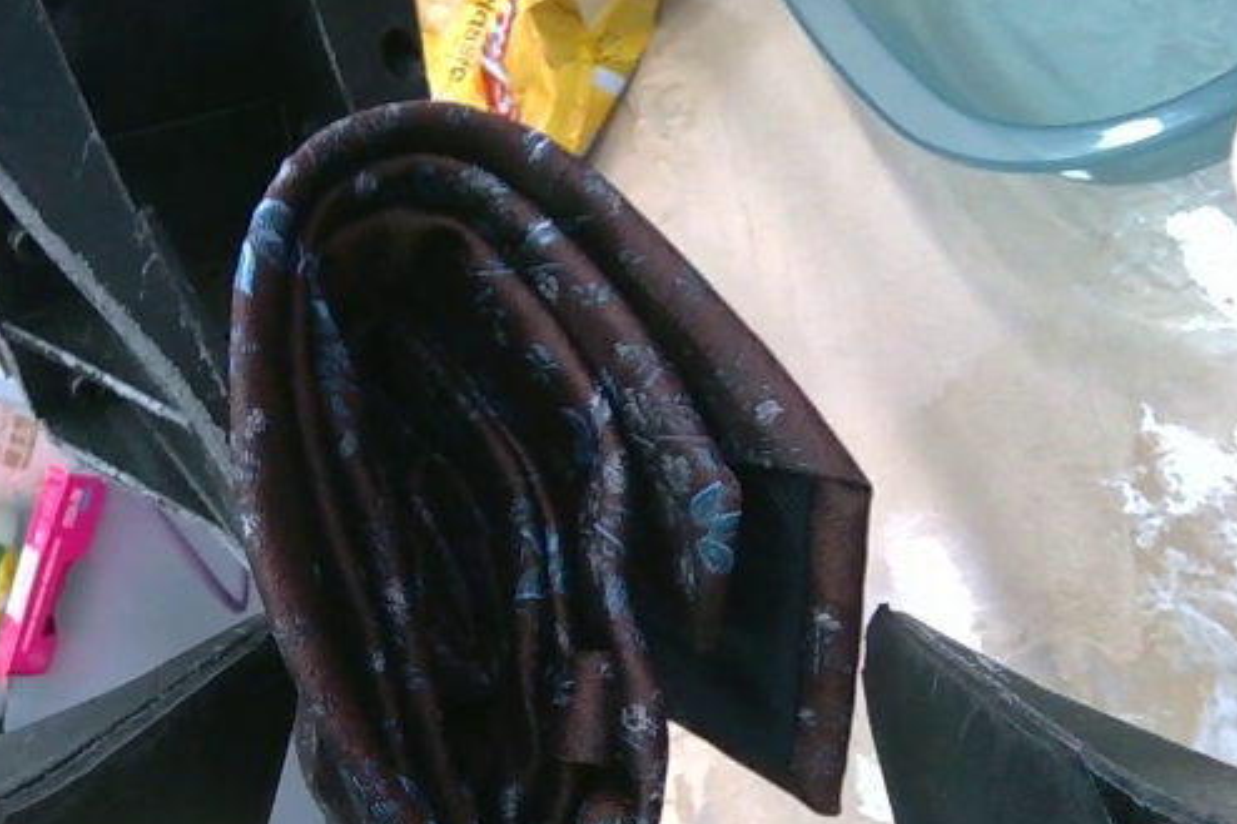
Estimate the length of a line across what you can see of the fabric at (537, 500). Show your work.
Real span ≈ 6.9 cm
Edges: (255, 572), (826, 427)
Span in pixels = √((826 - 255)² + (572 - 427)²) = 589 px
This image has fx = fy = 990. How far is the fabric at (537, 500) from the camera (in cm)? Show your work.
Distance = focal length × real span / span in pixels = 990 × 6.9 / 589 = 11.6 cm
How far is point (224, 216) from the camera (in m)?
0.185
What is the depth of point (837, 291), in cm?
37.5
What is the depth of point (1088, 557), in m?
0.295
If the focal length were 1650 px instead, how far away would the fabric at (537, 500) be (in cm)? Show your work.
Distance = focal length × real span / span in pixels = 1650 × 6.9 / 589 = 19.3 cm
